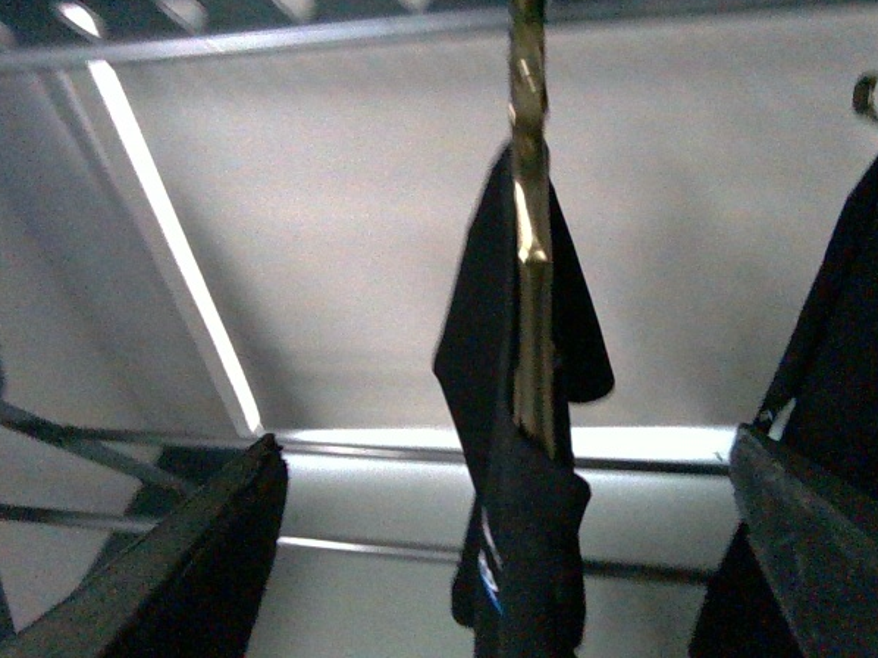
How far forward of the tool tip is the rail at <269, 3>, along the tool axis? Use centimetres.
I'd say 23.2 centimetres.
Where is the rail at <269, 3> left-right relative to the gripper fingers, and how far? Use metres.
Close to 0.091 metres to the left.
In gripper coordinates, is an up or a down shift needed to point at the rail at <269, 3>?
It's up in the gripper's frame.
